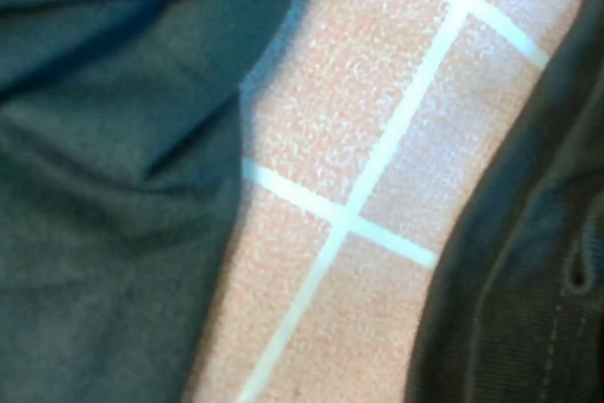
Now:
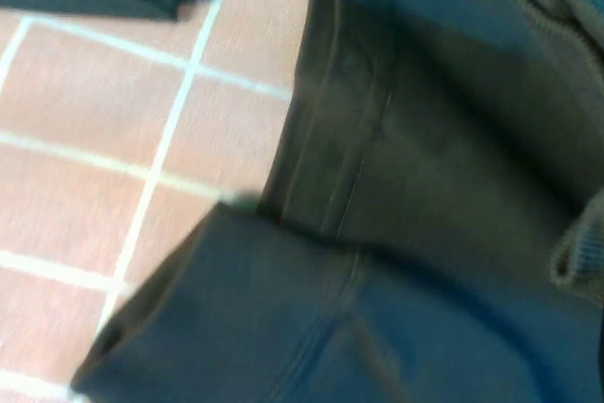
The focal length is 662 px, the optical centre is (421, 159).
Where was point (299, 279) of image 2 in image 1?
out of view
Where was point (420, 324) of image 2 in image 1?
out of view
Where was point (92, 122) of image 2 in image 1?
out of view
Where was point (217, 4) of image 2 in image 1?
out of view
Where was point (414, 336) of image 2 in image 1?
out of view
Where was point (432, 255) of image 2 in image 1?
out of view
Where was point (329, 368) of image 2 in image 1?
out of view
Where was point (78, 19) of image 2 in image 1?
out of view
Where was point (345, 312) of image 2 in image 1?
out of view
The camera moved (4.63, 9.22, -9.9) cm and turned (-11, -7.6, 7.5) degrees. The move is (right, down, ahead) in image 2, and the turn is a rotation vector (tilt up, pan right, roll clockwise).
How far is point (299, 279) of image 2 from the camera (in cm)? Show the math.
Same point in image 1: out of view, so can't triangulate
Depth ≈ 22.2 cm
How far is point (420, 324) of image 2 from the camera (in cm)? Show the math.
Same point in image 1: out of view, so can't triangulate
Depth ≈ 22.7 cm
